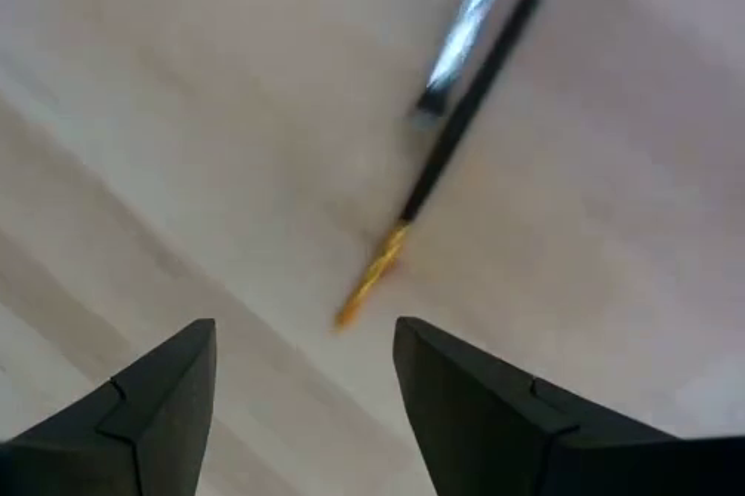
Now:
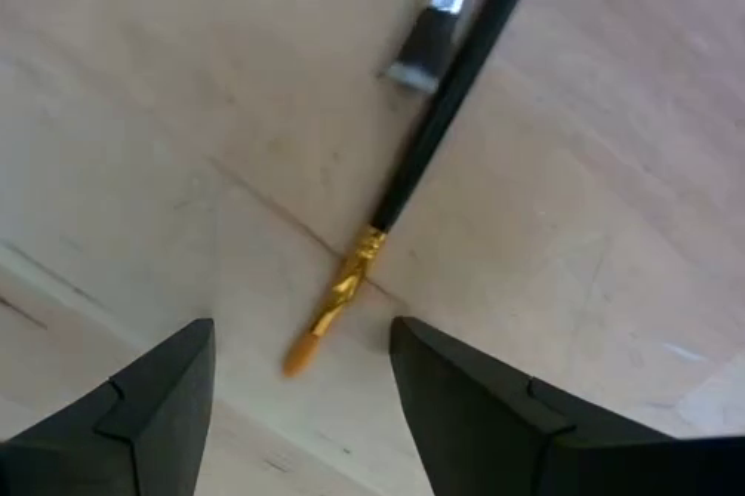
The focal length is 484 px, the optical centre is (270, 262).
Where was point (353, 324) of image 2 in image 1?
[385, 295]
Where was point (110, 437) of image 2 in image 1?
on the gripper
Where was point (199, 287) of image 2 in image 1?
[281, 258]
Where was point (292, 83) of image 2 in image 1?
[346, 127]
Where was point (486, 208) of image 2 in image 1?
[483, 214]
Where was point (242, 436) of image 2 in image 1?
[304, 373]
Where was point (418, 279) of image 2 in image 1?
[433, 264]
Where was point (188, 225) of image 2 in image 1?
[277, 216]
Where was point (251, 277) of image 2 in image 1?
[315, 254]
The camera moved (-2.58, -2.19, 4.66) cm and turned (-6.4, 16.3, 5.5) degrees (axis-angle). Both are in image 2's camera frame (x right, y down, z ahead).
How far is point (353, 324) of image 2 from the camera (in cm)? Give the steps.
In image 1: (385, 295)
Lens distortion: small
With the camera's turn undone = (385, 295) rotated by (6.4, -16.3, -5.5) degrees = (245, 236)
Parallax in x = 245 − 353 = -108 px
Pixels from centre = 245 − 270 = -25 px
Depth = (focal length × move right − pixels from centre × move ahead) ÷ parallax = (484 × (-2.58) − (-25) × 4.66) ÷ (-108) = (-1248.72 − (-116.5)) ÷ (-108) = -1132.22 ÷ (-108) = 10.5 cm
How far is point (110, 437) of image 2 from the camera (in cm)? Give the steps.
In image 1: it moves with the camera, so can't triangulate
Depth ≈ 5.9 cm
